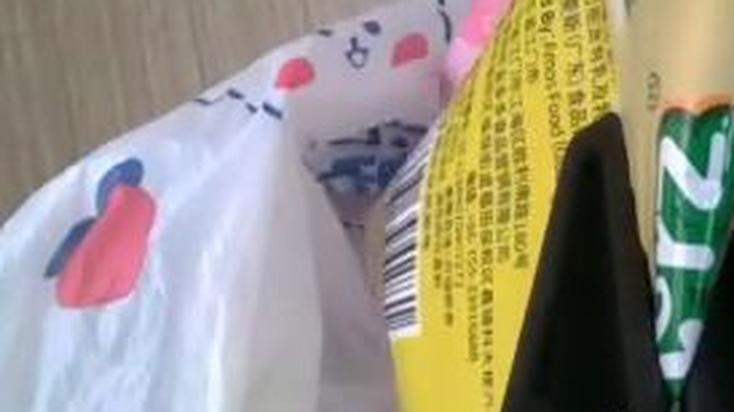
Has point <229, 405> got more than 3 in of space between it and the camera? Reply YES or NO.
YES
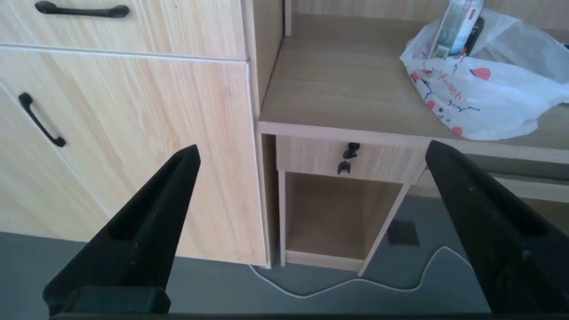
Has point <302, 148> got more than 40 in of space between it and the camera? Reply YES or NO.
NO
